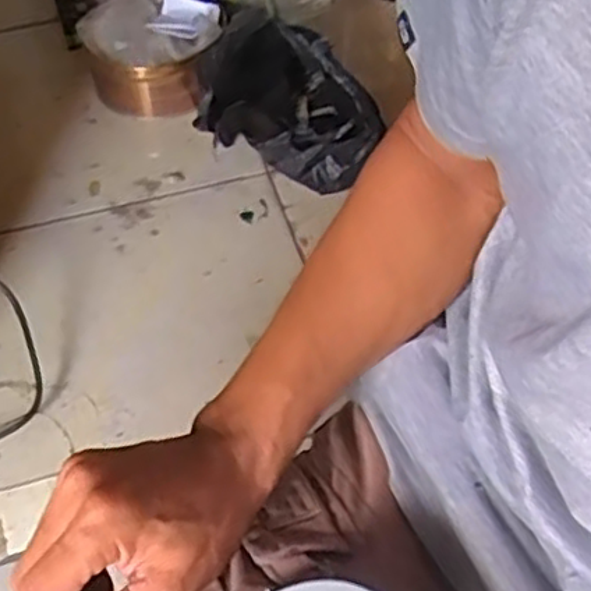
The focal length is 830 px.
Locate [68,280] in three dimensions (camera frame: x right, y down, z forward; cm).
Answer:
(-26.1, -1.7, 95.0)

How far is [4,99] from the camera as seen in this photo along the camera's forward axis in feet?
3.737

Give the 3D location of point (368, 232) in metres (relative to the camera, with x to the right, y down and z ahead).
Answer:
(0.040, -0.035, 0.462)

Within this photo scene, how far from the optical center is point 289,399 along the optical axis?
1.393ft

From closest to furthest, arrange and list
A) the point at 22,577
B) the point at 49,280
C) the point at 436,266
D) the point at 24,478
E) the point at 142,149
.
the point at 22,577
the point at 436,266
the point at 24,478
the point at 49,280
the point at 142,149

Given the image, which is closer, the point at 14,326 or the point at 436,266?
the point at 436,266

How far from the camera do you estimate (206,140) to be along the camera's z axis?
3.526 feet

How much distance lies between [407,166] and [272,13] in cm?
69.7

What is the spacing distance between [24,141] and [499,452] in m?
0.899

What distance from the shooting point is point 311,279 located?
1.509ft

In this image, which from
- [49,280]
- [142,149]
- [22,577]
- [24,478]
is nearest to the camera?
[22,577]

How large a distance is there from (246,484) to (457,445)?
0.121m

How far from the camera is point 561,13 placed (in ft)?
0.906

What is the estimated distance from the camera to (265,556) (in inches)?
16.89

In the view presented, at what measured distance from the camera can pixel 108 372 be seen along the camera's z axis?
2.918 ft

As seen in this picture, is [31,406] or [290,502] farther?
[31,406]

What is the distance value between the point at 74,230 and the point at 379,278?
627mm

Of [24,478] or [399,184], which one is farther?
[24,478]

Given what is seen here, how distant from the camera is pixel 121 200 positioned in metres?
1.022

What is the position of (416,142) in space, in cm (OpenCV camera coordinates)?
(6.8, -8.6, 47.0)

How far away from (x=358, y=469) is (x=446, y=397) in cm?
6.8

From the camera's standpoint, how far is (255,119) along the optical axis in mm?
1012

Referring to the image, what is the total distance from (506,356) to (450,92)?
4.94 inches
